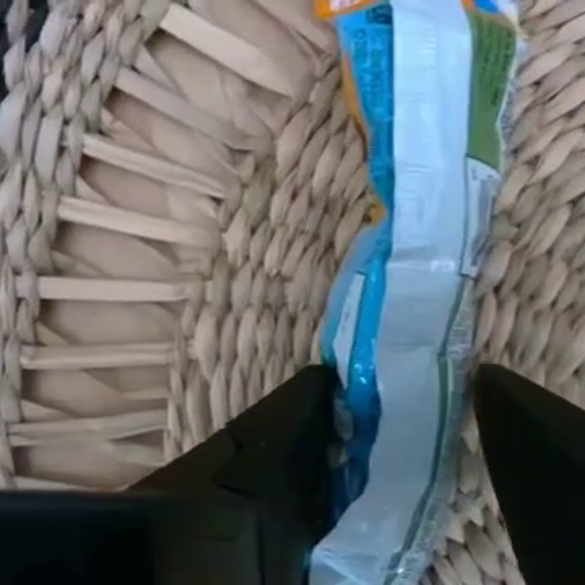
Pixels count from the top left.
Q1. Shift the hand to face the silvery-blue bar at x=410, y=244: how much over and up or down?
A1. 0.0 inches right, then 1.3 inches up

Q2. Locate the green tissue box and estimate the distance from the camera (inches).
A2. Green tissue box not found

